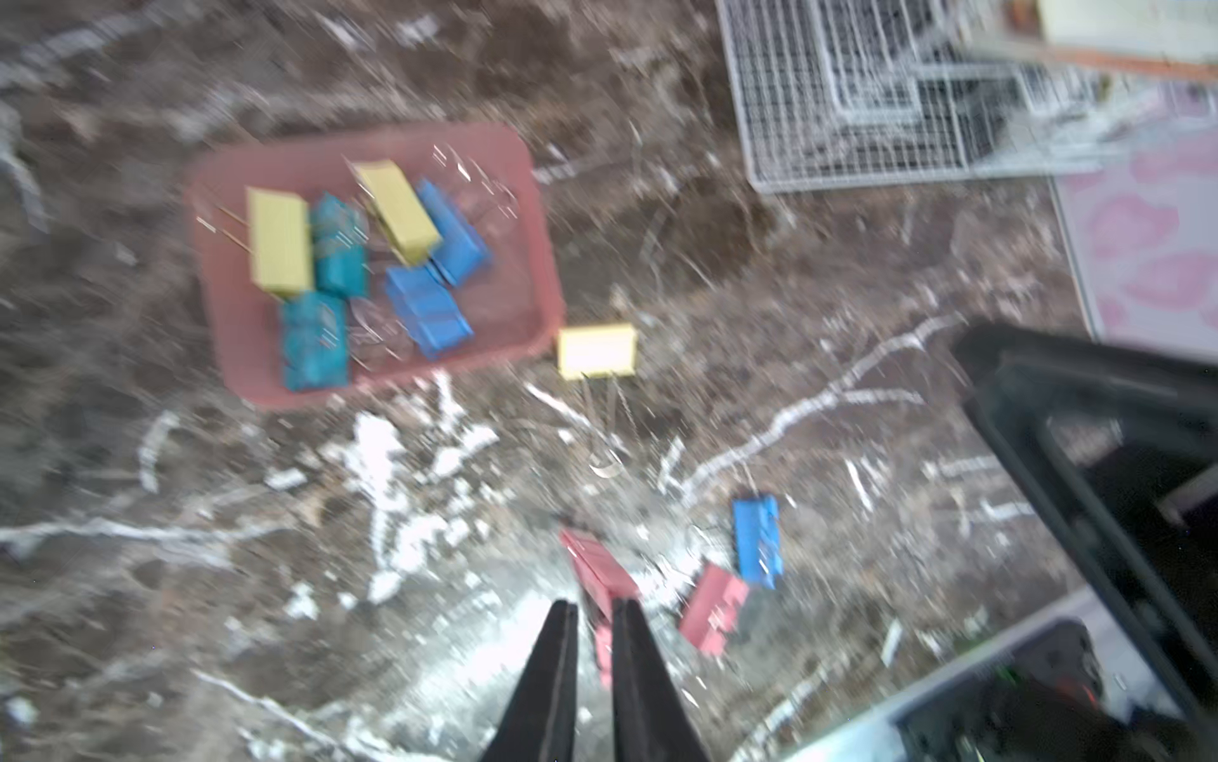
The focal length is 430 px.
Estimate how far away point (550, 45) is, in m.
0.31
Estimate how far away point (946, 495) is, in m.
0.36
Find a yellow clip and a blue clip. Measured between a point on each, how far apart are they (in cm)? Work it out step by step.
Yellow clip: pixel (594, 347), depth ≈ 28.5 cm
Blue clip: pixel (755, 512), depth ≈ 30.5 cm
Gap in the image plane ≈ 15.9 cm
Depth gap = 30.5 − 28.5 = 2.0 cm
Straight-line distance = √(gap in the image plane² + depth gap²) = √(15.9² + 2.0²) = 16.0 cm
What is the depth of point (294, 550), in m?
0.26
